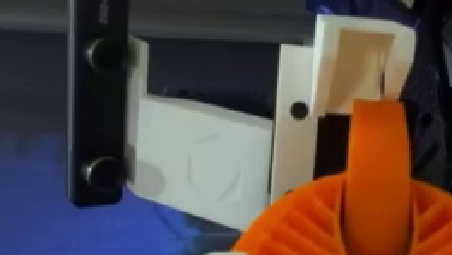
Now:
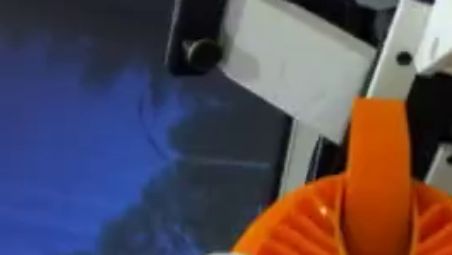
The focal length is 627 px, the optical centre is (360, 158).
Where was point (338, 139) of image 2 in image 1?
hidden
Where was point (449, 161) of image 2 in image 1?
out of view
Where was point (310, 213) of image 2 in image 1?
on the gripper
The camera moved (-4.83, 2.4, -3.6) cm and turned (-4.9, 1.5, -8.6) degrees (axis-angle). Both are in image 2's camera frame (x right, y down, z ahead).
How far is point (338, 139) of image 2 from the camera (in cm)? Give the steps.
In image 1: hidden, so can't triangulate
Depth by eye ≈ 35.5 cm
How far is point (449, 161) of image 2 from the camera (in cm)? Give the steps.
In image 1: out of view, so can't triangulate
Depth by eye ≈ 34.2 cm
